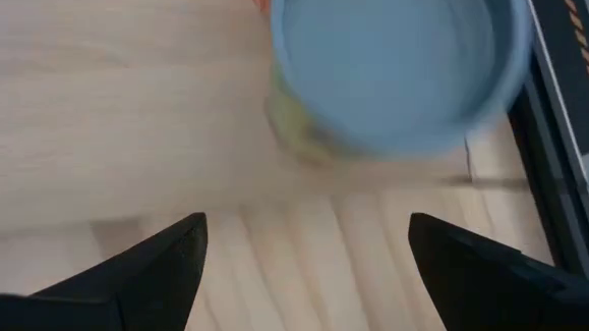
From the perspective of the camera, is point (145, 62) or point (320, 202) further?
point (320, 202)

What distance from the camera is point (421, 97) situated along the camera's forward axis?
0.329 ft

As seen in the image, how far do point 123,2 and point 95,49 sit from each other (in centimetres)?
2.9

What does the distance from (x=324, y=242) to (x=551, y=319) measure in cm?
16.4

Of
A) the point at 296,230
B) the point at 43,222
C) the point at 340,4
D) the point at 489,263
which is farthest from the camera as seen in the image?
the point at 296,230

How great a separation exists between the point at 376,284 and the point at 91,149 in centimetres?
19.3

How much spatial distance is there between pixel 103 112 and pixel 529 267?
18.4cm

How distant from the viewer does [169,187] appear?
0.554 feet

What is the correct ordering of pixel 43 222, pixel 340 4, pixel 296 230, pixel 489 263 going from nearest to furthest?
pixel 489 263 → pixel 340 4 → pixel 43 222 → pixel 296 230

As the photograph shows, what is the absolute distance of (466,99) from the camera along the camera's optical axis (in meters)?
0.103

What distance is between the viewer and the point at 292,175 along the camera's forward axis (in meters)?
0.176

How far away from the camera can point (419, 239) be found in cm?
10.2

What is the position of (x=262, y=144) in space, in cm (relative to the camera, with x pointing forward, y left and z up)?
(17.5, 1.7, 1.1)

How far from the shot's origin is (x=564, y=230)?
224 millimetres

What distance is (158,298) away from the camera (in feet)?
0.232

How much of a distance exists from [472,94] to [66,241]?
0.761ft

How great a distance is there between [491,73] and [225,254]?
0.174 meters

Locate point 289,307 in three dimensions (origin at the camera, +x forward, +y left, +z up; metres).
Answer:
(0.215, 0.003, -0.093)

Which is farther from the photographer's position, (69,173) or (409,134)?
(69,173)

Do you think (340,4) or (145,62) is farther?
(145,62)

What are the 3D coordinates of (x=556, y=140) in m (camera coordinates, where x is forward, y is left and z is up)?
(0.217, -0.170, 0.016)

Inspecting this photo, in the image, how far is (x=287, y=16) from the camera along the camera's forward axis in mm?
90

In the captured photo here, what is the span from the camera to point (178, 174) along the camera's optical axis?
0.170 metres
